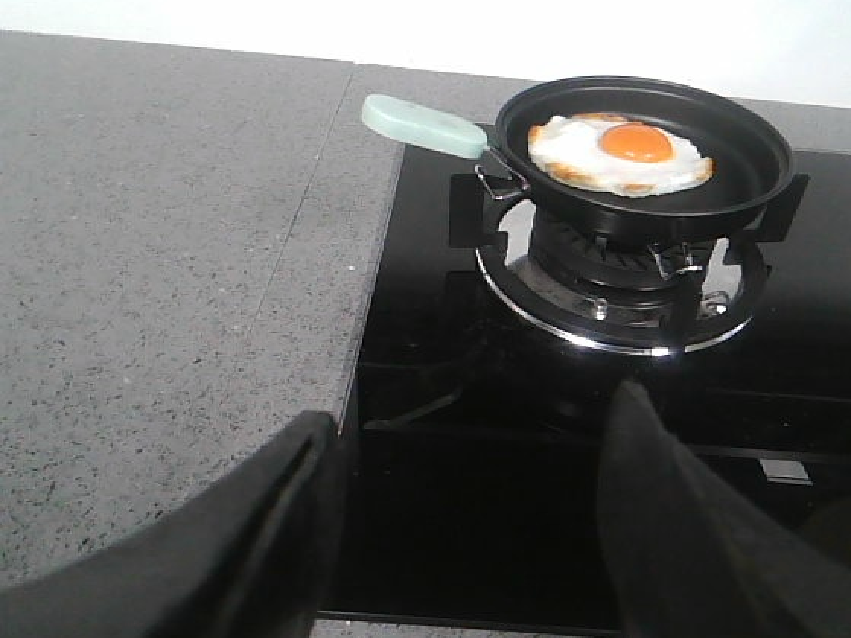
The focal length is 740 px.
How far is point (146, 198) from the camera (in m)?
0.485
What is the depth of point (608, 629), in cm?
28.9
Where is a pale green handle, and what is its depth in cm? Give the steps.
Pixel: (404, 121)
Edges: (363, 110), (486, 144)
Apparent size = sqrt((486 - 363)^2 + (144 - 110)^2) = 128 px
Real size: about 6.2 cm
Depth = focal length * real size / apparent size = 740 * 6.2 / 128 = 35.8 cm
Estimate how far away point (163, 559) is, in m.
0.074
